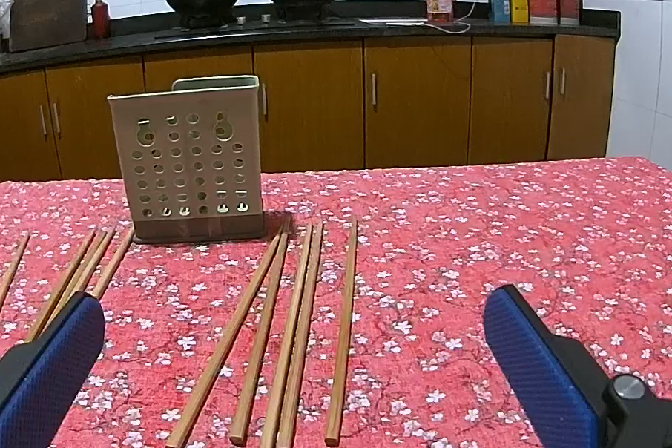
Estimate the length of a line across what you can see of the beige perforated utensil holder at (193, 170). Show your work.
Physical size ~ 12.9 cm
Edges: (118, 163), (260, 156)
Size in the image = sqrt((260 - 118)**2 + (163 - 156)**2) = 142 px
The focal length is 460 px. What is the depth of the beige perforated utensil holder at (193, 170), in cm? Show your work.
Depth = focal length * physical size / size in the image = 460 * 12.9 / 142 = 41.8 cm
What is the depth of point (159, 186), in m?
0.41
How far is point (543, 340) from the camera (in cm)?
8.1
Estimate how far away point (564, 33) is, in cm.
156.0
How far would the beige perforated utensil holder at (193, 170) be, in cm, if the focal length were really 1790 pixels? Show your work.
Depth = focal length * physical size / size in the image = 1790 * 12.9 / 142 = 162.6 cm
